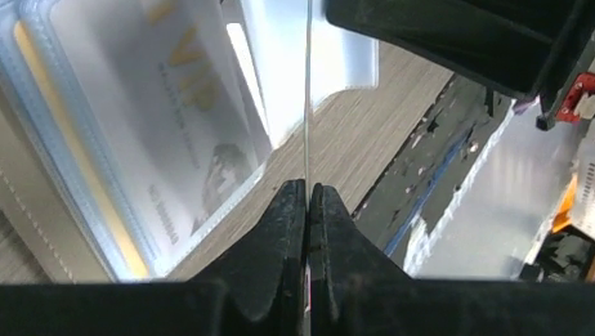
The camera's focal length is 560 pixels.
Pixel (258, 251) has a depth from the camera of 9.5 cm.
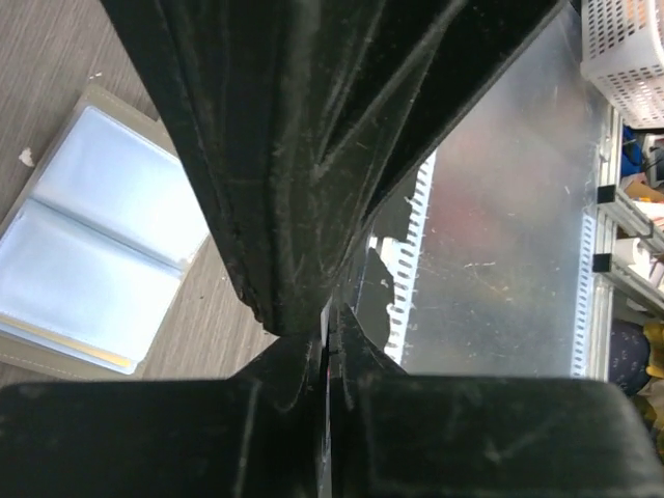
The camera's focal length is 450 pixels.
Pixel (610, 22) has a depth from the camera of 63.1 cm.
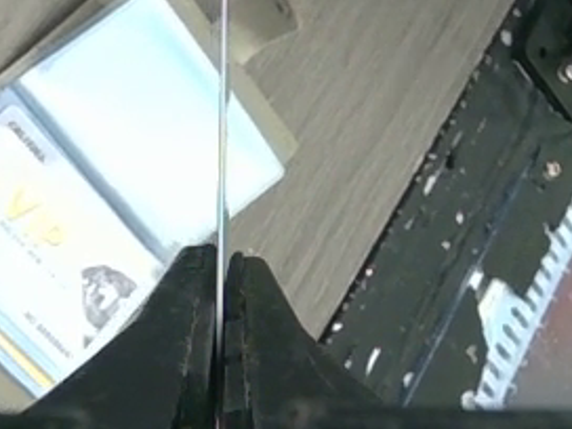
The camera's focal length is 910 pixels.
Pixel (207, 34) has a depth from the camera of 34.6 cm.
